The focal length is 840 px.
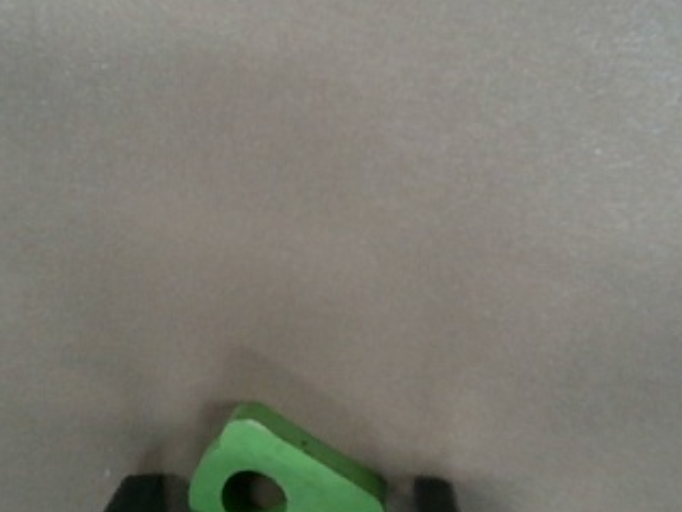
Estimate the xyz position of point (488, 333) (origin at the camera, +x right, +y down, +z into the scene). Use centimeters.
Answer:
(2.6, 1.3, 14.6)

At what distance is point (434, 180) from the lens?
141 millimetres

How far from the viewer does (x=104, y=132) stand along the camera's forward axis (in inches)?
5.58

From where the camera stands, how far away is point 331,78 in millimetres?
139

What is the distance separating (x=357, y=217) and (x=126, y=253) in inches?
1.60

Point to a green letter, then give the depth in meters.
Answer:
(281, 487), 0.150 meters

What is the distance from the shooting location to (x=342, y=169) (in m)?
0.142

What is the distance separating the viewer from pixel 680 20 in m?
0.135

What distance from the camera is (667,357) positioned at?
14.6 centimetres

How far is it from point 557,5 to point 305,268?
2.39 inches

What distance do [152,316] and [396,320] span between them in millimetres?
43

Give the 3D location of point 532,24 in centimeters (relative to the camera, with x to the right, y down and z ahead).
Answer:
(3.1, -3.8, 13.6)

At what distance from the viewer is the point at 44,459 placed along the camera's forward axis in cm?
15.3

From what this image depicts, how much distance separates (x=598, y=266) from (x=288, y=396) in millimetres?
59

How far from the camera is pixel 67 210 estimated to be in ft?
0.474
